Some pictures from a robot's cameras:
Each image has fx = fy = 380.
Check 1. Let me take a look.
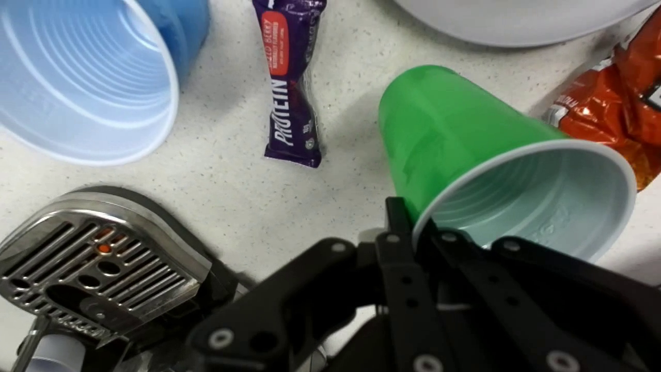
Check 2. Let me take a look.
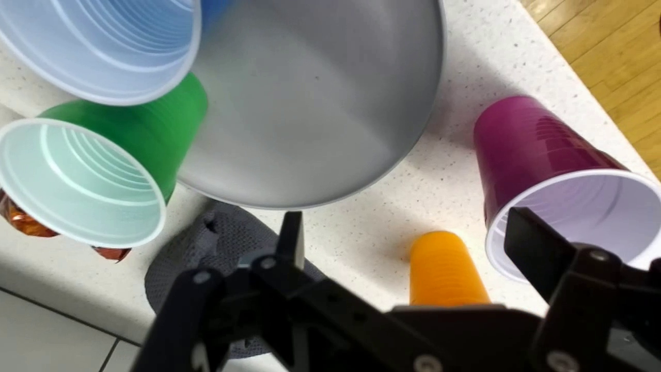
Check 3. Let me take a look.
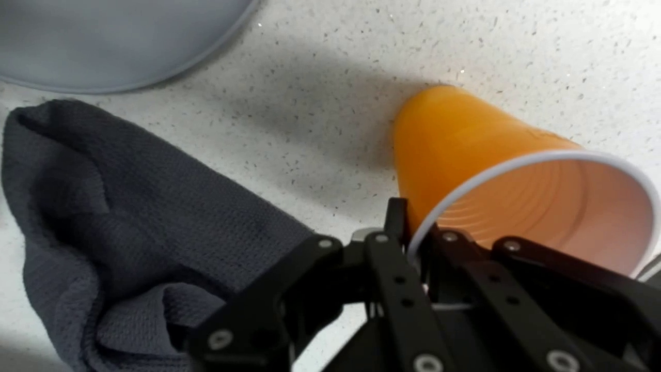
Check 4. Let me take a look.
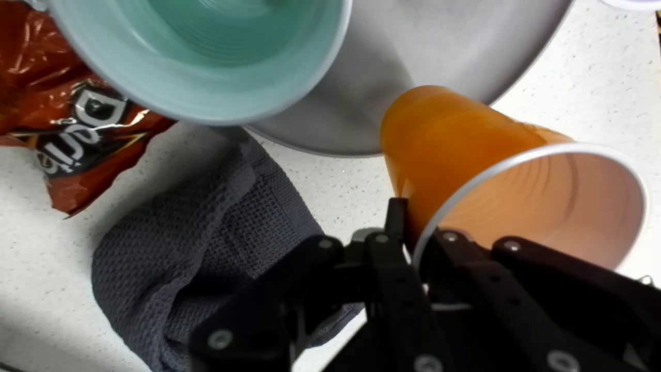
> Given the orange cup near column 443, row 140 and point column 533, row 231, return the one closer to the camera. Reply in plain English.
Of the two, the orange cup near column 443, row 140 and point column 533, row 231, the one nearest the camera is the orange cup near column 443, row 140.
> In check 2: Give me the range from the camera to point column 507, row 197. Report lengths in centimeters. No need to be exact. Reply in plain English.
Relative to the camera, point column 507, row 197 sits at a depth of 20 centimetres.
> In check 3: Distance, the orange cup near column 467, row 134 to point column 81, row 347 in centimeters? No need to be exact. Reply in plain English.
Taking depth into account, the orange cup near column 467, row 134 and point column 81, row 347 are 27 centimetres apart.
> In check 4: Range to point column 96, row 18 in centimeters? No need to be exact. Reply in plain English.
The estimated depth of point column 96, row 18 from the camera is 13 centimetres.
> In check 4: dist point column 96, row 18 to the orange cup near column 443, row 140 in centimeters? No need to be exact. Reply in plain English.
Taking depth into account, point column 96, row 18 and the orange cup near column 443, row 140 are 13 centimetres apart.
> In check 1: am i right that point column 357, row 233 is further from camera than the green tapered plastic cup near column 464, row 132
Yes.
